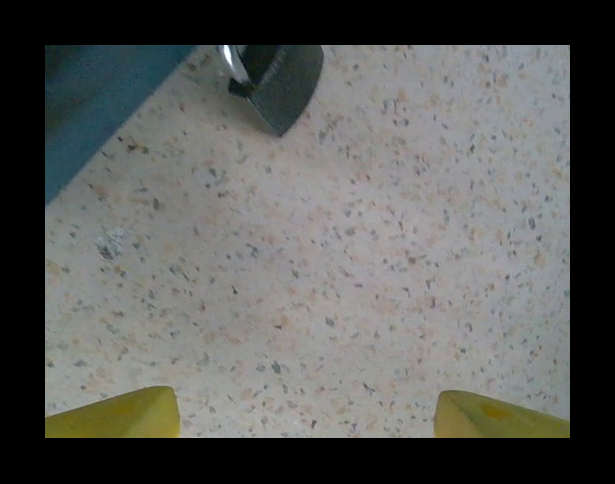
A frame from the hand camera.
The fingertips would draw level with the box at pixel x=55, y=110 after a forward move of 9 mm.
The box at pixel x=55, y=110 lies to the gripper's left.
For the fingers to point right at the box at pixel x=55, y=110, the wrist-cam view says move up.
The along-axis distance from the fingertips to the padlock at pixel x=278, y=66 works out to 57 mm.
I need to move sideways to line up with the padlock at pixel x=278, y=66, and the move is 8 mm left.
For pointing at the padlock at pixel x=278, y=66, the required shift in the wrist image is up.
